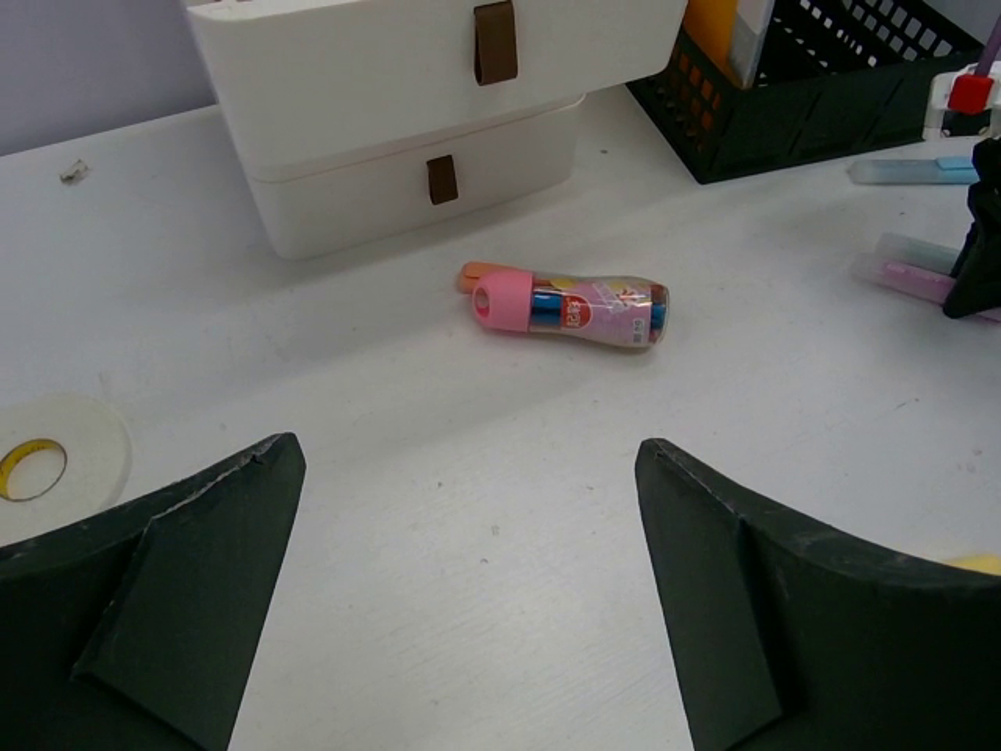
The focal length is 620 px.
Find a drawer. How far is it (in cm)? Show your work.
Position in the image: (435, 180)
Edge pixels: (265, 221), (575, 146)
Apparent span = √((575 − 265)² + (221 − 146)²) = 319 px
Real span ≈ 25.5 cm
Distance from the camera = focal length × real span / apparent span = 620 × 25.5 / 319 = 49.6 cm
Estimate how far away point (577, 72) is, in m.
0.35
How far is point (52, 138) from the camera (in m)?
0.56
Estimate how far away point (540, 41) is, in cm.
32.0
